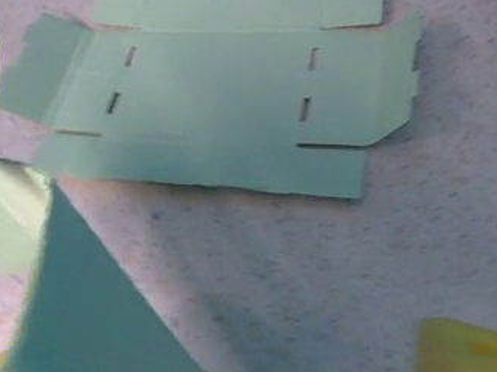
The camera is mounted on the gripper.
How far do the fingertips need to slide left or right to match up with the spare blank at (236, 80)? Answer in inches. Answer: Probably 1.0 in left.
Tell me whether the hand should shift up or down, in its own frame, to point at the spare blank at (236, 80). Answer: Move down.
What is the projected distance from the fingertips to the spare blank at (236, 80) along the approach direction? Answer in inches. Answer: About 13.4 in.
